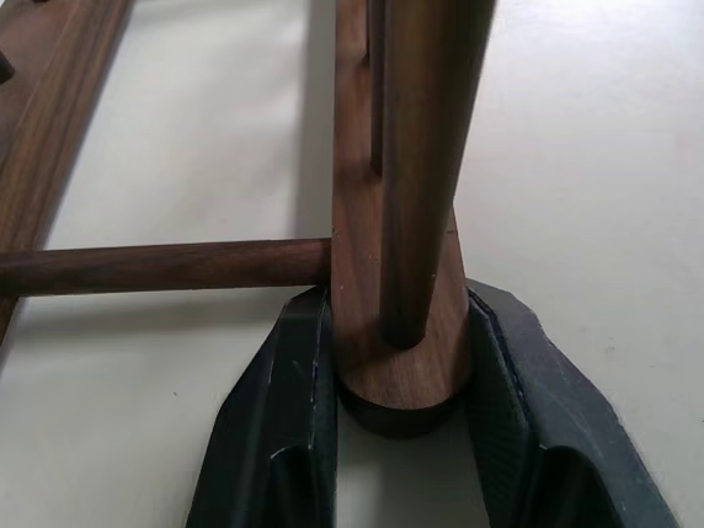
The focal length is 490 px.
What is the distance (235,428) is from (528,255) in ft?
0.246

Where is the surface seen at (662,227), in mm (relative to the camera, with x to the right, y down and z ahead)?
(71, -8, 111)

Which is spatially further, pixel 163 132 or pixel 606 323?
pixel 163 132

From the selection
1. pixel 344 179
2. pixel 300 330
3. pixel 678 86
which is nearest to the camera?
pixel 300 330

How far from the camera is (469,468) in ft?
0.287

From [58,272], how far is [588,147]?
12.8 cm

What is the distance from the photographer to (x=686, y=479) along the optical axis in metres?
0.082

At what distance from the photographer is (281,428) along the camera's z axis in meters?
0.062

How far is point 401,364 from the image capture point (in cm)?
7.9

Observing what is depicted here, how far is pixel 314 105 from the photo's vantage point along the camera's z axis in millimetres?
143

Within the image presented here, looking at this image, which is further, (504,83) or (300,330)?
(504,83)

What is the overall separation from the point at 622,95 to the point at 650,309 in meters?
0.069

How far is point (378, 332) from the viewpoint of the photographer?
0.268 feet

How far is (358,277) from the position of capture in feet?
0.289

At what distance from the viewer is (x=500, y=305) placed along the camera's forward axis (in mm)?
81

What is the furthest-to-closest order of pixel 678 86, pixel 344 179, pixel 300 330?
pixel 678 86
pixel 344 179
pixel 300 330

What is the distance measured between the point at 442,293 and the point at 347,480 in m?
0.038

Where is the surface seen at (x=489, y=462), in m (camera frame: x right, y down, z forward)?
(0.021, 0.030, 0.073)

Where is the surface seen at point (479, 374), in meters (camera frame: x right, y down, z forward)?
(0.020, 0.018, 0.078)

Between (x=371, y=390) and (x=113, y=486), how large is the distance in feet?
0.171

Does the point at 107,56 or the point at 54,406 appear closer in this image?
the point at 54,406

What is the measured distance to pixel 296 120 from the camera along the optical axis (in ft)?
0.462

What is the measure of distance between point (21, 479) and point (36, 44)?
0.122m
